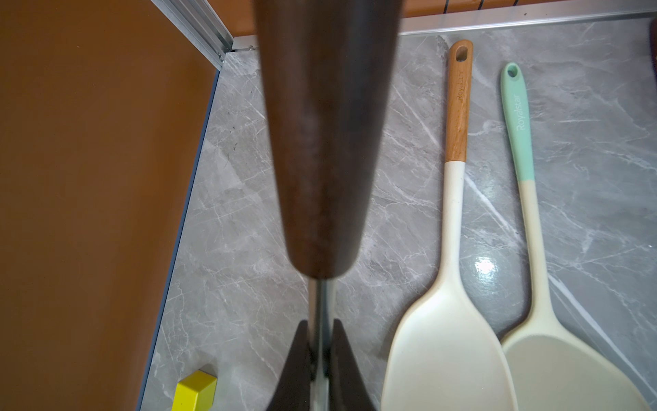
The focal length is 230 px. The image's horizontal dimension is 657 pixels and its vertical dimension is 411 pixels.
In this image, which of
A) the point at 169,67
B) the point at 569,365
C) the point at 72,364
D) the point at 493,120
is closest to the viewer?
the point at 569,365

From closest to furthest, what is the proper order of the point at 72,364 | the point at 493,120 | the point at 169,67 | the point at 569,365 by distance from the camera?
the point at 569,365 → the point at 493,120 → the point at 72,364 → the point at 169,67

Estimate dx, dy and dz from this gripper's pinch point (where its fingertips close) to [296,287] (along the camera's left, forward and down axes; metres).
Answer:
(0.028, 0.162, 0.039)

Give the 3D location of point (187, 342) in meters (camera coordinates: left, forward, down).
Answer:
(0.165, 0.284, 0.163)

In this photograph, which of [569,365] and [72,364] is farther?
[72,364]

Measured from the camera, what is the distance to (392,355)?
0.208m

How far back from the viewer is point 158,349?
29.5 cm

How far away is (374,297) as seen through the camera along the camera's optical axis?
23.4 centimetres

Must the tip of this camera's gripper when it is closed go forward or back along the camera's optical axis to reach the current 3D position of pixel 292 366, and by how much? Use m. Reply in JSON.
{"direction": "back", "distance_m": 0.023}

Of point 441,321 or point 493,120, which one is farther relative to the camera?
point 493,120

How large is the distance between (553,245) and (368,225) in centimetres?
16.0

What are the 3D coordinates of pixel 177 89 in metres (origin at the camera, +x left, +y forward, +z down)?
(0.213, 0.338, -0.155)

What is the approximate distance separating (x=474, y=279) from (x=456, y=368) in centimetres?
7.2

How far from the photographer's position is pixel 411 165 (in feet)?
0.808

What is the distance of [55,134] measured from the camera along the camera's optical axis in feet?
0.746

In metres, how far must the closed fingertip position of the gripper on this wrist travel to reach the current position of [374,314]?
0.156

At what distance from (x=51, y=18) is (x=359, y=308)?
0.395 meters

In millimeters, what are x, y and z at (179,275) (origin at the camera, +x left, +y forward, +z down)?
(188, 305, 91)

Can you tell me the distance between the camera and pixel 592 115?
208 mm

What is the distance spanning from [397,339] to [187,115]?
397mm

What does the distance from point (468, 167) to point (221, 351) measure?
13.06 inches

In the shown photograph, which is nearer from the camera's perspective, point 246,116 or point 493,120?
point 493,120

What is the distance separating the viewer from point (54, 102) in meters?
0.224

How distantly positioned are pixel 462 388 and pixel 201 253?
30.5cm

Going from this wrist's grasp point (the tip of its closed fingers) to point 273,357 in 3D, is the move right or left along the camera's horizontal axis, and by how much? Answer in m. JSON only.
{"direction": "left", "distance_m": 0.053}

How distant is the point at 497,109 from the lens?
23.2cm

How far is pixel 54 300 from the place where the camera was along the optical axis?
0.790 feet
